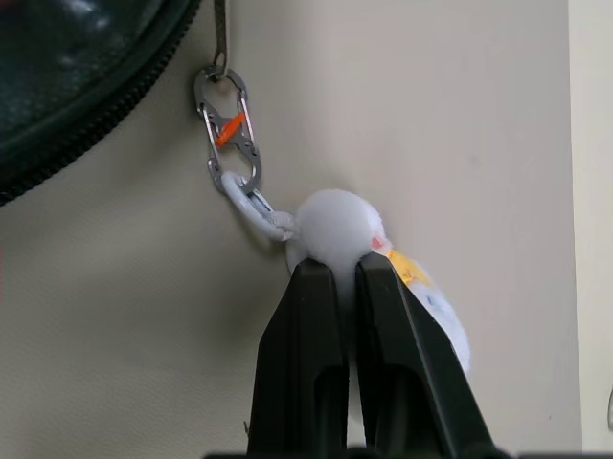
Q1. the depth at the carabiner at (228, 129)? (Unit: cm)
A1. 10.1 cm

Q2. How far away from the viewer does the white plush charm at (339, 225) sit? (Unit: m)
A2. 0.091 m

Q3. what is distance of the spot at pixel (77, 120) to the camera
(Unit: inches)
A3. 2.8 in

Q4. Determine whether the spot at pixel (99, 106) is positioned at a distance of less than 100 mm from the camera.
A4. yes

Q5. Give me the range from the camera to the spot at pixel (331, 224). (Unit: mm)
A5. 92 mm

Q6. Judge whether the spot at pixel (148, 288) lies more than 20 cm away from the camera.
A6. no

